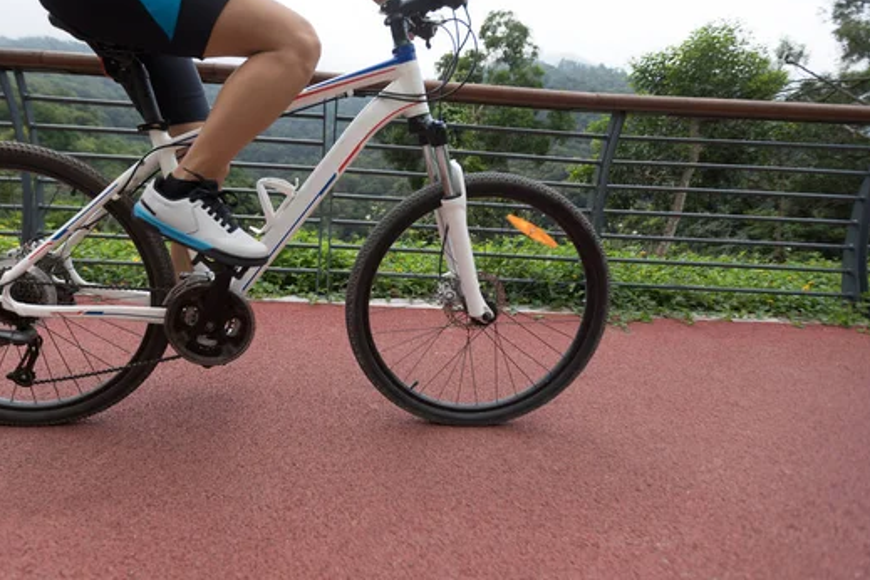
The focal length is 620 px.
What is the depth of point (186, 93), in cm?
141.4
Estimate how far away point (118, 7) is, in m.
1.128
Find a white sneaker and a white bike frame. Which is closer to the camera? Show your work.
White sneaker: pixel (201, 223), depth: about 122.2 cm
White bike frame: pixel (294, 201), depth: about 137.3 cm
Compare the depths: 122.2 < 137.3
Closer: white sneaker
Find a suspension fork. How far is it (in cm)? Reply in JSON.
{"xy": [451, 213], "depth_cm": 138.7}
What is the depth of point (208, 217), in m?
1.227
